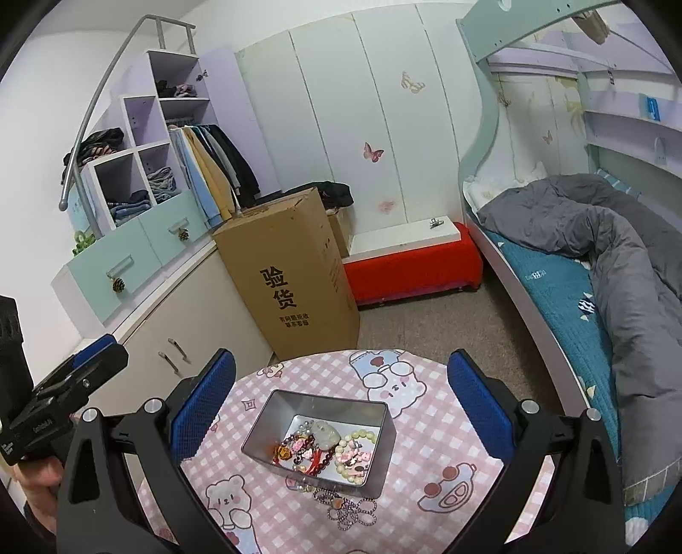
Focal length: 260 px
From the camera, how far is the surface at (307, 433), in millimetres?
294 mm
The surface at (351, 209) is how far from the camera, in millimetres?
1655 mm
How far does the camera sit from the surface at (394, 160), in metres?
1.456 m
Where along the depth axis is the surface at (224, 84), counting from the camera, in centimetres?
119.7 cm
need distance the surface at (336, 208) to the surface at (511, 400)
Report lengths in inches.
56.1 in
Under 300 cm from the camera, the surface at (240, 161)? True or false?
true
